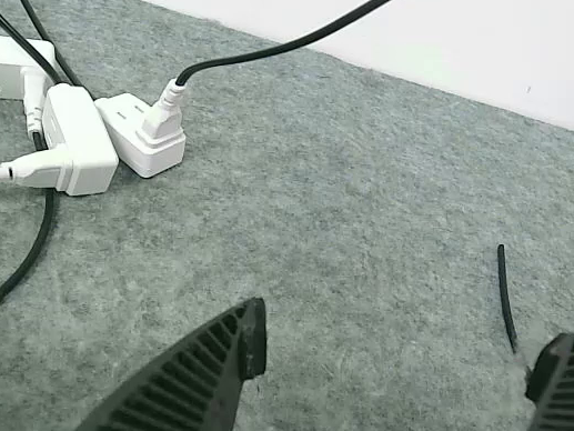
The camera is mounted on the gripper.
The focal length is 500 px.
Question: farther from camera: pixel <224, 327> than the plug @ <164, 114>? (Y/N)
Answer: N

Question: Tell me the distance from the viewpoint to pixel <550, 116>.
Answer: 43.5 cm

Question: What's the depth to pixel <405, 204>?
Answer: 29.7 cm

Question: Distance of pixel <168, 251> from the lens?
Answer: 22.7 cm

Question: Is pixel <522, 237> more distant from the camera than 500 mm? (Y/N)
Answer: N

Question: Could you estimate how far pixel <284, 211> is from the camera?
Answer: 26.6 cm

